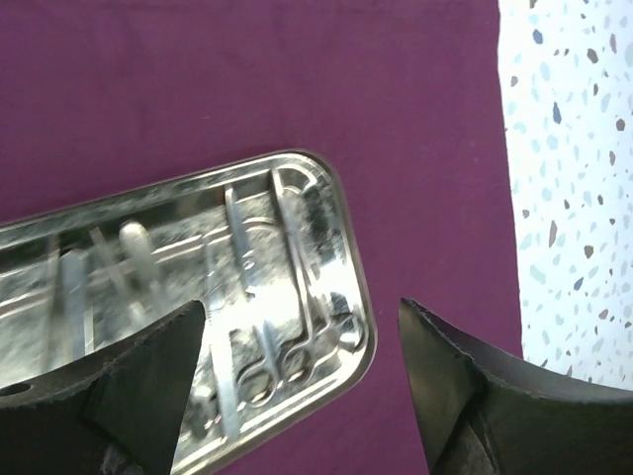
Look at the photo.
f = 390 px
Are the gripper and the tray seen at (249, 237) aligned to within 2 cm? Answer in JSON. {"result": false}
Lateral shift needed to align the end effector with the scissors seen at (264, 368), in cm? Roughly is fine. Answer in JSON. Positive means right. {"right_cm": -3}
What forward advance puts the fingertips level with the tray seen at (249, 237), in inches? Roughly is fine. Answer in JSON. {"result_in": 3}
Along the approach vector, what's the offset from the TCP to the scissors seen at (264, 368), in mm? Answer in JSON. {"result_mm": 20}
